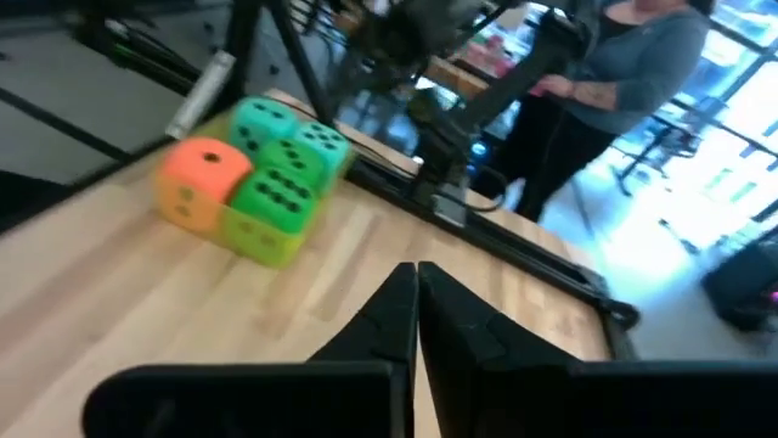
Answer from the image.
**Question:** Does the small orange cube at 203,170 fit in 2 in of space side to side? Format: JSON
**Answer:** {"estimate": false}

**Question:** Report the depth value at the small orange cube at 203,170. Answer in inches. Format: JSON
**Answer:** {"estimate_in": 16.7}

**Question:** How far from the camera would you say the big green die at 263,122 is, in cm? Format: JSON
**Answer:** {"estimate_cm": 55.1}

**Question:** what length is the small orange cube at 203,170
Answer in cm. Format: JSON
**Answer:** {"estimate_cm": 10.6}

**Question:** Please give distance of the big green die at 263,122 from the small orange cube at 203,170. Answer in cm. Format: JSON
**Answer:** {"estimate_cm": 15.4}

